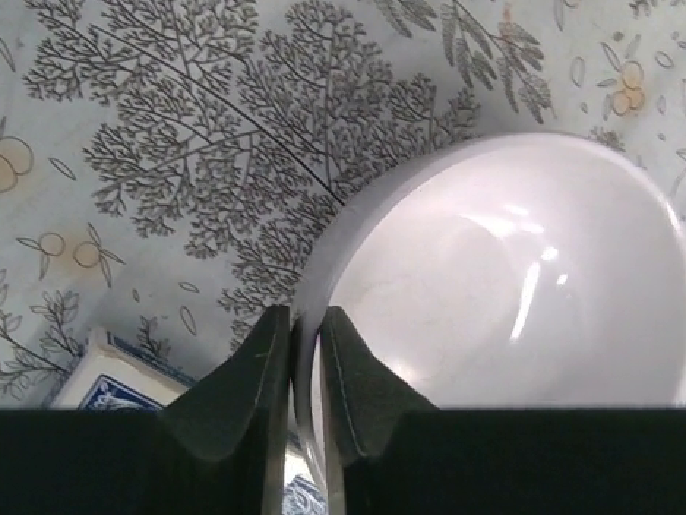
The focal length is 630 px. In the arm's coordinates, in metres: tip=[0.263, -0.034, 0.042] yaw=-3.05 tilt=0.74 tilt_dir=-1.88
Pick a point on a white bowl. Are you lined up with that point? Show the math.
White bowl: at (514, 269)
Where the gripper would land if lowered vertically: (268, 274)
Offset right in the picture: about 0.068 m
Offset up in the picture: about 0.001 m
Picture right, in the arm's axes = (cos(yaw), sin(yaw)) = (cos(-3.05), sin(-3.05)) = (-0.996, -0.091)
Picture up, in the arm's axes = (-sin(yaw), cos(yaw)) = (0.091, -0.996)
Move = offset right * picture right + offset up * picture up = 0.068 * (-0.996, -0.091) + 0.001 * (0.091, -0.996) = (-0.068, -0.007) m
Target = tip + move = (0.263, -0.034) + (-0.068, -0.007) = (0.195, -0.041) m
Length of the move = sqrt((-0.068)^2 + (-0.007)^2) = 0.068 m
Lined up (within 0.02 m)? 0.068 >= 0.02, so no
